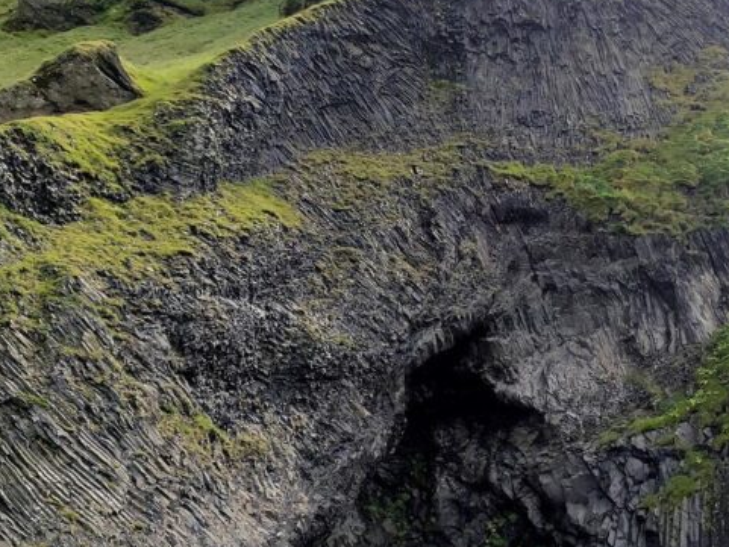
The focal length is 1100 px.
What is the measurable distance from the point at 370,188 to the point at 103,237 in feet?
40.7

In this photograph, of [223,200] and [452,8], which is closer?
[223,200]

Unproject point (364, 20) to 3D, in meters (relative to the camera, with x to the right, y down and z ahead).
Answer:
(0.05, -11.78, 51.61)

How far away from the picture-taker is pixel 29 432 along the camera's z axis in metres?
31.9

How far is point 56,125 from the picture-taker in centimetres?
4071

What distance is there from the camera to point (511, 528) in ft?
142

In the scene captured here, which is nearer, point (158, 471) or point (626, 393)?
point (158, 471)

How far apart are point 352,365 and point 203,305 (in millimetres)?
6013

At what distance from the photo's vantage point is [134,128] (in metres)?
43.0

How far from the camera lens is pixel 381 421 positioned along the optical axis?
1630 inches

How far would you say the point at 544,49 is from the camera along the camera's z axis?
54.7 m

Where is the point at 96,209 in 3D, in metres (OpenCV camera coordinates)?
(-9.13, -2.20, 39.41)

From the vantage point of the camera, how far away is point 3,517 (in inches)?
1186

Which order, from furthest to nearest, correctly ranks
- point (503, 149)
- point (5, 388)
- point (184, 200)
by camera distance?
1. point (503, 149)
2. point (184, 200)
3. point (5, 388)

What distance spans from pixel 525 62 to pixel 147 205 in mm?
22054

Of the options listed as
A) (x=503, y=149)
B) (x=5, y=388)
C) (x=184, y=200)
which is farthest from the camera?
(x=503, y=149)

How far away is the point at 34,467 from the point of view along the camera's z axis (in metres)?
31.4

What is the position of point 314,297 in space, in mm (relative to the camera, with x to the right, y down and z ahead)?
(-1815, 900, 41836)

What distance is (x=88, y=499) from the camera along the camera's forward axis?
31980 mm

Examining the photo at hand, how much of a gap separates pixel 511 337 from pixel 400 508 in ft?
27.3

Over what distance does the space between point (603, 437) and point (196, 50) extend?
121 ft

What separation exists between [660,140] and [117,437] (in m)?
31.7

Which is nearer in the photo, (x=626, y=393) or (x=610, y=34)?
(x=626, y=393)
